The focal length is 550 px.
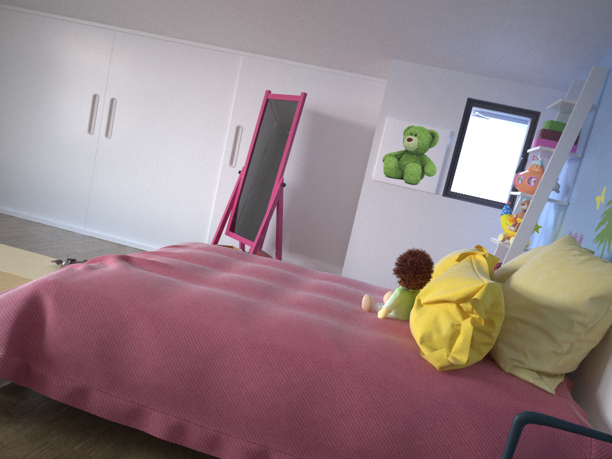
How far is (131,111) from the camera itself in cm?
470

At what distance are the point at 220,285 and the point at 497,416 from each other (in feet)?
3.81

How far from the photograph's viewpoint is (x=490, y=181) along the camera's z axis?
12.8 ft

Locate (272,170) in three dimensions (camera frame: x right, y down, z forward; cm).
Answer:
(-24, -42, 399)

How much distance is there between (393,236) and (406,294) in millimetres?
1727

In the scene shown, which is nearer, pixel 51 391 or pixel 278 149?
pixel 51 391

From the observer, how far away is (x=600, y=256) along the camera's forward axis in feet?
7.93

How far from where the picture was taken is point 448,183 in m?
3.93

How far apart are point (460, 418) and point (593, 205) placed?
5.10 feet

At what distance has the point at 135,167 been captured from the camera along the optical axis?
473cm

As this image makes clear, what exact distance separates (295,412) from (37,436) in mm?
826

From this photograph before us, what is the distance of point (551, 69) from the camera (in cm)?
346

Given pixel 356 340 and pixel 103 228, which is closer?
pixel 356 340

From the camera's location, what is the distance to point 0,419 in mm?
1772

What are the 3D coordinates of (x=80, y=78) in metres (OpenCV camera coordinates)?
(-1.91, -1.28, 4.76)

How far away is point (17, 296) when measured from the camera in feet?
6.24

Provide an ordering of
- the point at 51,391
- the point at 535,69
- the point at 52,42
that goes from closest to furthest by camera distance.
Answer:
1. the point at 51,391
2. the point at 535,69
3. the point at 52,42

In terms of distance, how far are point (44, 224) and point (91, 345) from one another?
353cm

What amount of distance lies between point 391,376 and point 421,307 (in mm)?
382

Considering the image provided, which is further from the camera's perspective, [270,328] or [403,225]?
[403,225]

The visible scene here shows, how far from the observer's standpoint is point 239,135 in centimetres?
453

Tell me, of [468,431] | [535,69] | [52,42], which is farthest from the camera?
[52,42]

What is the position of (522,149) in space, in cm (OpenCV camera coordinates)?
(149, -55, 383)
